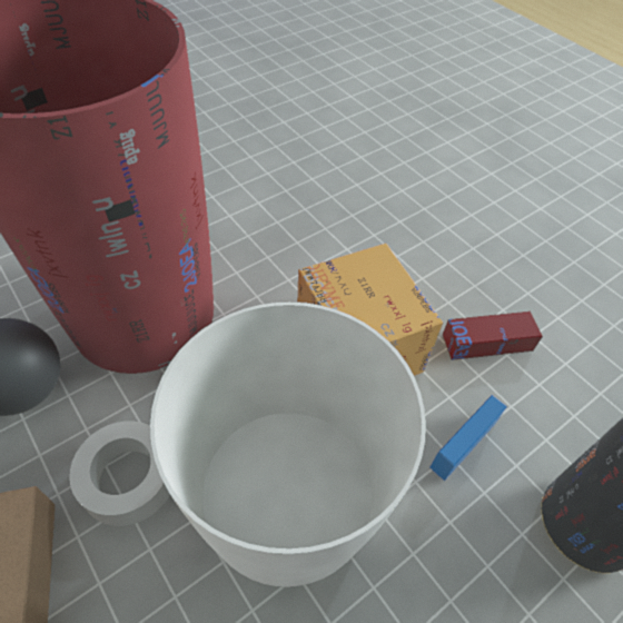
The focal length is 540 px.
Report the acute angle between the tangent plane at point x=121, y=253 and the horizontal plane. 89°
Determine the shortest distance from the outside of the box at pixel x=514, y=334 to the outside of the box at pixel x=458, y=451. 3.9 cm
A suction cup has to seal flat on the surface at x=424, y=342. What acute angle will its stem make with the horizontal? 0°
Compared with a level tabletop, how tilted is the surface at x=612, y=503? 90°
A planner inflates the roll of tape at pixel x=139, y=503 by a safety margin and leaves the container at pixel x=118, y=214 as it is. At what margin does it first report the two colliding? 4.1 cm
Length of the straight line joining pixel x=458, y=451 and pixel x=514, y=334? 9.9 cm
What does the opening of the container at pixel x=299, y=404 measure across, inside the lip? 11.0 cm
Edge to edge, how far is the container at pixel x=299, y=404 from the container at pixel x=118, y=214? 5.1 cm
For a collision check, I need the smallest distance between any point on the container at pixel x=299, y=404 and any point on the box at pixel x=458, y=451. 3.3 cm
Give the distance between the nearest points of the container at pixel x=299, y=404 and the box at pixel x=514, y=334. 9.0 cm
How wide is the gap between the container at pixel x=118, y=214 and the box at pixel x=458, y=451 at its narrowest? 16.5 cm
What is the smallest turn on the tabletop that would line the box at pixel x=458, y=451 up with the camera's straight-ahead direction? 42°
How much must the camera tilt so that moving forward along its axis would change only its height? 38°
